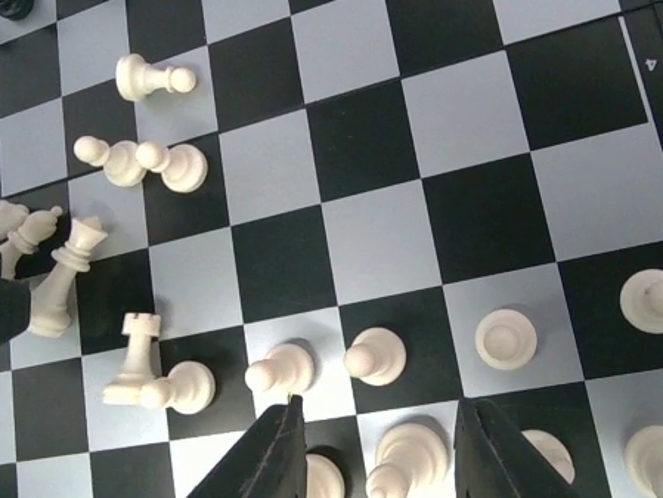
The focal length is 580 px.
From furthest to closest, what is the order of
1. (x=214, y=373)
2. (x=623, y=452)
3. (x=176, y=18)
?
1. (x=176, y=18)
2. (x=214, y=373)
3. (x=623, y=452)

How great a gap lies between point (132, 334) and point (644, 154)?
0.159 metres

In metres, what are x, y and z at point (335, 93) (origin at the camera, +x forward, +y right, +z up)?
(0.180, 0.001, 0.048)

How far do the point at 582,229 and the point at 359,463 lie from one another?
89 millimetres

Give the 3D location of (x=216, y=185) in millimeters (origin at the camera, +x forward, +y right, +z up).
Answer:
(191, -37, 21)

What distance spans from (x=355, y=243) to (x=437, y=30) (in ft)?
0.226

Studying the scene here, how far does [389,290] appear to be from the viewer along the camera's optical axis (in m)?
0.167

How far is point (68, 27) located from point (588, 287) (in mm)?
206

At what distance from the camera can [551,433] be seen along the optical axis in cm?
14.8

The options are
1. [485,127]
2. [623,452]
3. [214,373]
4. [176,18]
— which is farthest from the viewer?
[176,18]

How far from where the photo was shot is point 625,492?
5.54 inches

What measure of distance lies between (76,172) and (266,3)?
9.1 cm

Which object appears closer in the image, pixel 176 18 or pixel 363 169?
pixel 363 169

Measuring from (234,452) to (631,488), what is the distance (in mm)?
115

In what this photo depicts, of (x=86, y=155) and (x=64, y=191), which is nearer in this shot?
(x=86, y=155)

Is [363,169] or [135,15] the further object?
[135,15]

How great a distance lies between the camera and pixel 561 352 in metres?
0.149

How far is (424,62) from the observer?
0.171m

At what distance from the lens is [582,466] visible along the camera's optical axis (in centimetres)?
14.5

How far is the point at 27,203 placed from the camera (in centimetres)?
21.8

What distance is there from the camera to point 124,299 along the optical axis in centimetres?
19.8

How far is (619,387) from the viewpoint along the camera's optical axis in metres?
0.144

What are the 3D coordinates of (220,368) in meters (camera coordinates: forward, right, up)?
(0.183, -0.034, -0.037)
